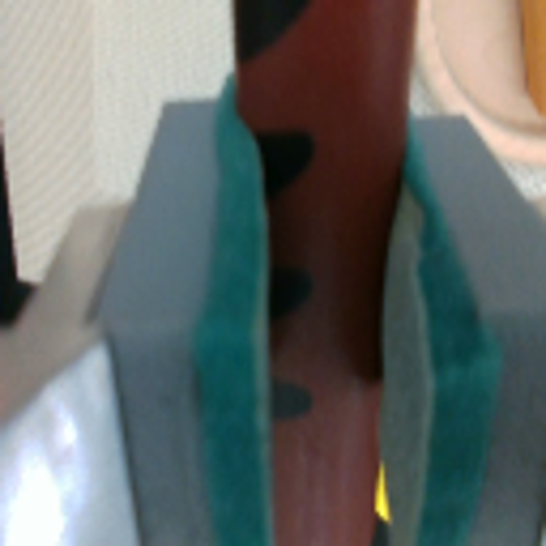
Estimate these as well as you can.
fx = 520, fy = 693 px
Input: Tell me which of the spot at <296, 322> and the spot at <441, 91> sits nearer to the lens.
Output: the spot at <296, 322>
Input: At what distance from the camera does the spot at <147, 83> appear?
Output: 216 mm
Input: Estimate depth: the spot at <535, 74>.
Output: 207 mm
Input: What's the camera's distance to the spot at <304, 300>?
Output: 74 mm
